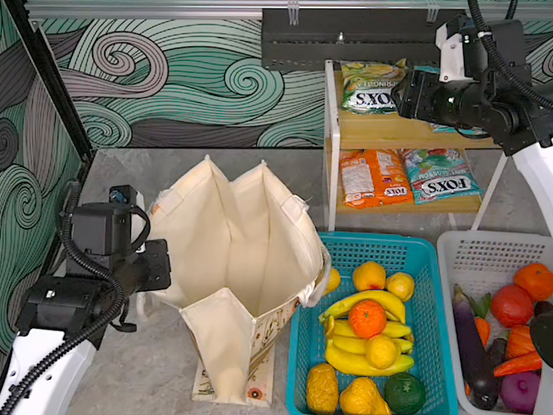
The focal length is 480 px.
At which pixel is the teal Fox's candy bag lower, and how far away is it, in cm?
(438, 175), 92.8 cm
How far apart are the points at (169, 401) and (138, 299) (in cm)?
26.4
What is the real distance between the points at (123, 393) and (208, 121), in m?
0.652
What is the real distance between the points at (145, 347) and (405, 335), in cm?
48.2
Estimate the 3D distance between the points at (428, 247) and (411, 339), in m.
0.175
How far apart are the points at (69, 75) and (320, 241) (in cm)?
70.1
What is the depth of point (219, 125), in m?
1.231
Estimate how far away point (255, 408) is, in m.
0.837
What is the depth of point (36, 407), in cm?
42.8
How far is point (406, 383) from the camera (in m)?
0.806
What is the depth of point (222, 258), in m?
1.012
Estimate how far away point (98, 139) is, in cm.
125.6
